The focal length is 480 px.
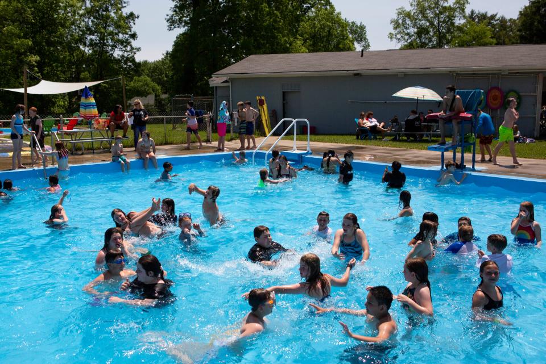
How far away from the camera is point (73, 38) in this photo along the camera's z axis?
39906 mm

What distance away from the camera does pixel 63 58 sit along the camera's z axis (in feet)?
121

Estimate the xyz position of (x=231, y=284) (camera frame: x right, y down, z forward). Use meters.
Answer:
(-0.57, 1.40, 6.59)

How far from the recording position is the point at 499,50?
2377cm

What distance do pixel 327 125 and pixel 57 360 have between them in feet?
72.4

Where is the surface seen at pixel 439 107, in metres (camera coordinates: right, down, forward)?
(7.92, -3.56, 22.94)

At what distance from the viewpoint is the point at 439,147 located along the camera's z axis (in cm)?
1216

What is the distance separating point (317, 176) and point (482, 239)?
6647mm

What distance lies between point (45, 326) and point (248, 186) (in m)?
8.09

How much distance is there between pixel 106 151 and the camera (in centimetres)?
1786

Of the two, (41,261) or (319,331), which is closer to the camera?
(319,331)

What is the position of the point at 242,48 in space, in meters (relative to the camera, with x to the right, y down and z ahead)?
(-2.30, -9.92, 35.91)

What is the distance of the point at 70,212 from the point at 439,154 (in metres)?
11.7

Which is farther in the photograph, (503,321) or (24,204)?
(24,204)

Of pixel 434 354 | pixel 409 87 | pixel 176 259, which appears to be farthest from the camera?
pixel 409 87

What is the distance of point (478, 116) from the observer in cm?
1314

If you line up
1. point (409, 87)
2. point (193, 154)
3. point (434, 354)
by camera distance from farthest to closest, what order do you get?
point (409, 87)
point (193, 154)
point (434, 354)

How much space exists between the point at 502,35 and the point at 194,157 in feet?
199

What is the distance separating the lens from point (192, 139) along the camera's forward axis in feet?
70.3

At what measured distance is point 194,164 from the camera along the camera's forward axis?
1680 centimetres

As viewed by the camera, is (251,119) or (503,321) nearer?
(503,321)

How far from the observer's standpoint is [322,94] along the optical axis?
25.7m

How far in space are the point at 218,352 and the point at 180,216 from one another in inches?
131
